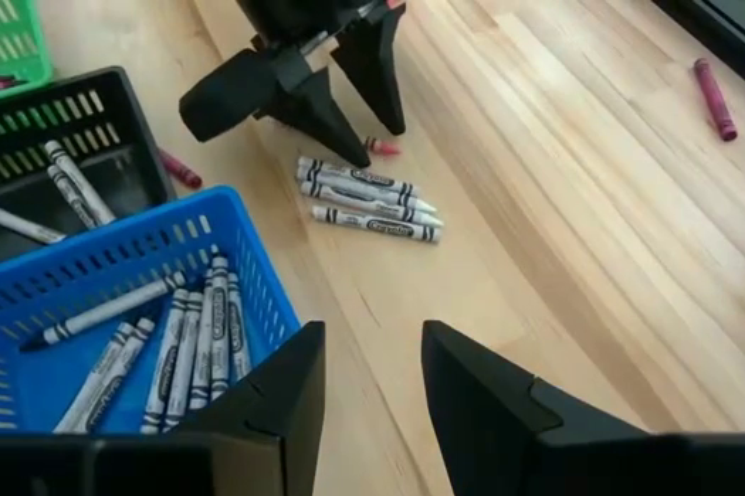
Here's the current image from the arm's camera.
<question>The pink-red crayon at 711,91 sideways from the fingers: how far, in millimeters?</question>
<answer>284 to the right</answer>
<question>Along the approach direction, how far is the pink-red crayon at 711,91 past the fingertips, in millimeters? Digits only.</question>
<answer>286</answer>
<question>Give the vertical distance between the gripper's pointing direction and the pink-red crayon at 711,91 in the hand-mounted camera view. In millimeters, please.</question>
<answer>52 up</answer>
